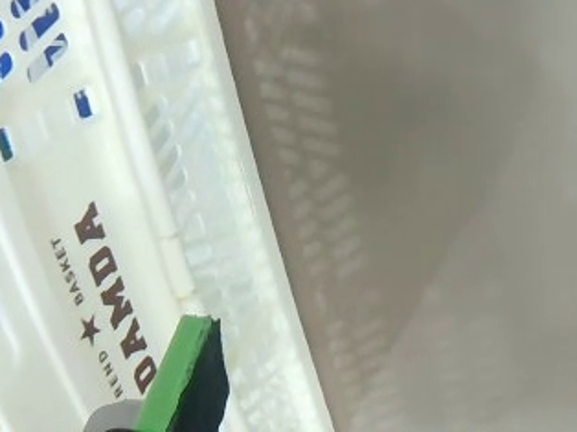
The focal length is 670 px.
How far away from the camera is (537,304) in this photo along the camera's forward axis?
316mm

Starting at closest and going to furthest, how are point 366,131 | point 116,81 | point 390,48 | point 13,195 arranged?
point 13,195
point 116,81
point 390,48
point 366,131

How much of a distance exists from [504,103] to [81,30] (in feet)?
0.59

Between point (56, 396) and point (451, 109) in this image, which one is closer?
point (56, 396)

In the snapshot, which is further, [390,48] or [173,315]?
[390,48]

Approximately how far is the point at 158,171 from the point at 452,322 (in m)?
0.17

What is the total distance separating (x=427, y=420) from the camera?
37.2cm

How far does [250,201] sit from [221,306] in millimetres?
58

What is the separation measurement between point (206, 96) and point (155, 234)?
0.08m

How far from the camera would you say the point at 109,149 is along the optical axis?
23.7 cm

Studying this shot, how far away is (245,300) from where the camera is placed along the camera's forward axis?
0.32 meters

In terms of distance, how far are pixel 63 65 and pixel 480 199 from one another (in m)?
0.19

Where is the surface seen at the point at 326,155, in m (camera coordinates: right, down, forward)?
(0.018, -0.029, 0.320)

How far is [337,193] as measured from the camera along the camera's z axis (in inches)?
12.91

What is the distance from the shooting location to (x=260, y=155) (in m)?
0.33

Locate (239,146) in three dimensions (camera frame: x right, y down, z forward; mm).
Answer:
(-24, -34, 323)

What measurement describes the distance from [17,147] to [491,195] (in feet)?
0.68

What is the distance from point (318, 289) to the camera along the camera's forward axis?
357 millimetres

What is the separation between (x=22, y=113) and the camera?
7.78 inches

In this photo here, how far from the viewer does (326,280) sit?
0.35 meters

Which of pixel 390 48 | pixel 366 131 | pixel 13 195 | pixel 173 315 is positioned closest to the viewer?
pixel 13 195

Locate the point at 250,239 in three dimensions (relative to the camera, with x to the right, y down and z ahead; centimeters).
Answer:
(-1.9, 1.2, 33.0)
